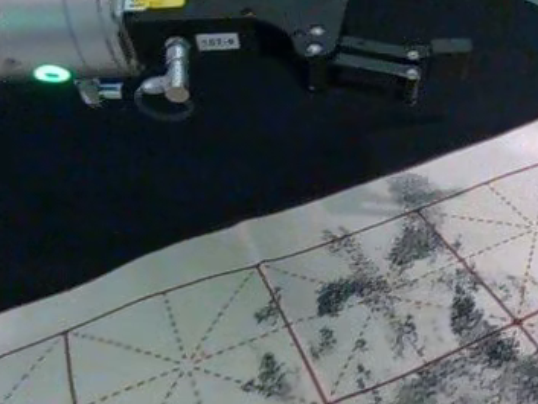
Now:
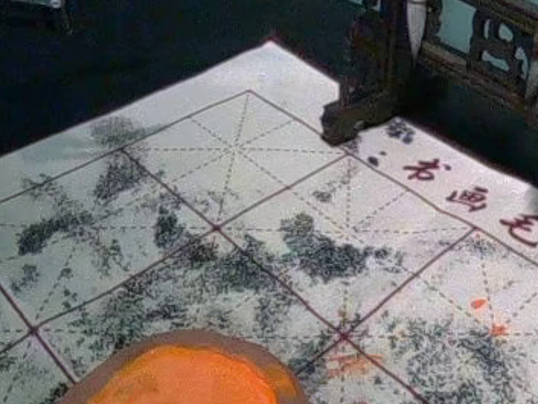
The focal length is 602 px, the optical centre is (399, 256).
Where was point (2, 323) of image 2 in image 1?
[299, 391]
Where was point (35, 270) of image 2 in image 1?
[332, 336]
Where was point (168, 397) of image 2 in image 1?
out of view
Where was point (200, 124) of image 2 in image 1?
[498, 193]
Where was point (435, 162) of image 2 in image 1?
out of view
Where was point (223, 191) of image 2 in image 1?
[524, 277]
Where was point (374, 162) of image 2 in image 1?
out of view
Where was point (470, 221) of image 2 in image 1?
out of view
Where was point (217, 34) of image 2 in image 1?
[515, 92]
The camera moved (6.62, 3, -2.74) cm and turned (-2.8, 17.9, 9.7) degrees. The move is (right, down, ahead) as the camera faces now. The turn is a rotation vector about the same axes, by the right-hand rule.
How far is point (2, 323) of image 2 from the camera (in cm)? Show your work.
In image 1: (299, 391)
Lens distortion: small
With the camera's turn undone = (299, 391) rotated by (2.8, -17.9, -9.7) degrees = (117, 406)
Shift in x = 117 - 2 = 115 px
Pixels from centre = 117 - 399 = -282 px
Depth = (focal length * move right - pixels from centre * move ahead) / shift = (602 * 6.62 - (-282) * (-2.74)) / 115 = (3985.24 - 772.68) / 115 = 3212.56 / 115 = 27.9 cm
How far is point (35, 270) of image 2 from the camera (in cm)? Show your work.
In image 1: (332, 336)
Lens distortion: small
With the camera's turn undone = (332, 336) rotated by (2.8, -17.9, -9.7) degrees = (144, 339)
Shift in x = 144 - 35 = 109 px
Pixels from centre = 144 - 399 = -255 px
Depth = (focal length * move right - pixels from centre * move ahead) / shift = (602 * 6.62 - (-255) * (-2.74)) / 109 = (3985.24 - 698.7) / 109 = 3286.54 / 109 = 30.2 cm
